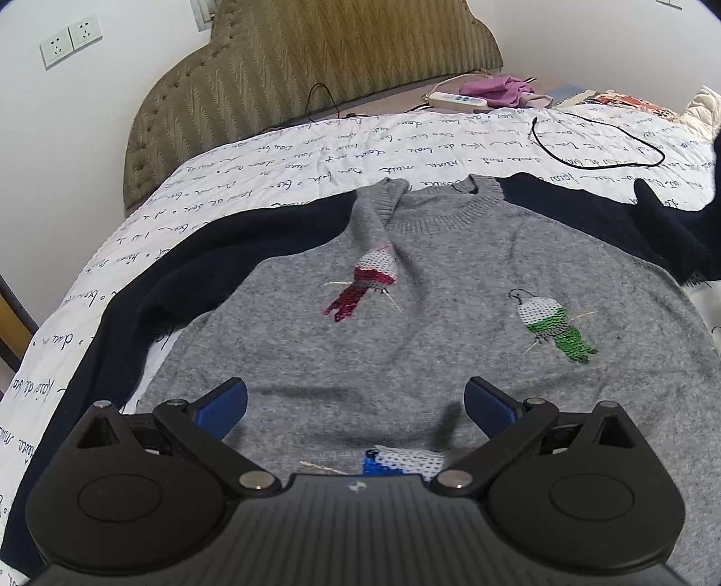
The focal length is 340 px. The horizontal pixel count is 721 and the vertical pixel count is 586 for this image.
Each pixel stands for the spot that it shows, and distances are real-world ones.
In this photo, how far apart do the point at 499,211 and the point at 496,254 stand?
72 millimetres

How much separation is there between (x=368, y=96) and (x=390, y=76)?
0.15 m

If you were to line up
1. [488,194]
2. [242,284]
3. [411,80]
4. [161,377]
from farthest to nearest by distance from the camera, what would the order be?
[411,80]
[488,194]
[242,284]
[161,377]

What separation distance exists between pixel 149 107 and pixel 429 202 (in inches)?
31.66

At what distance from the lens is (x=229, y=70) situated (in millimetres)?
745

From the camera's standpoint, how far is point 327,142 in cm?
55.8

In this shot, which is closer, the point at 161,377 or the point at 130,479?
the point at 130,479

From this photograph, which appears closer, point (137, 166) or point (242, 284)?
point (242, 284)

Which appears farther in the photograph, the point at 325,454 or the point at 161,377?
the point at 161,377

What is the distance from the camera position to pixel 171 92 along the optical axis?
67.1 cm

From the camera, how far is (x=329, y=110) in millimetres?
1031

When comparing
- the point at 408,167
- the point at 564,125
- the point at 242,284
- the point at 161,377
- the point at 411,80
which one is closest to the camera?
the point at 161,377

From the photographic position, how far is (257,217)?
33.7 centimetres

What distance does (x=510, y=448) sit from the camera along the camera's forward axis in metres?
0.07

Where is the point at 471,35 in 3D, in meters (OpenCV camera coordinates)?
(0.635, -1.437, 1.342)

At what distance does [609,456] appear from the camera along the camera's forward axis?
5.4 centimetres

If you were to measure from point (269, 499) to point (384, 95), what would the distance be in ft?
4.37

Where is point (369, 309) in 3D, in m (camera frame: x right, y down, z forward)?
(0.009, 0.007, 0.225)

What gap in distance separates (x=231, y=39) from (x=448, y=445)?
41.53 inches

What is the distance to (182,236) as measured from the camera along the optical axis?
0.39 meters

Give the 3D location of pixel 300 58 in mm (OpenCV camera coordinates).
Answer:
(-174, -765, 866)

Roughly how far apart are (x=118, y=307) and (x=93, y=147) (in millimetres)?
715

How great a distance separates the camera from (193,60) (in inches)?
26.35
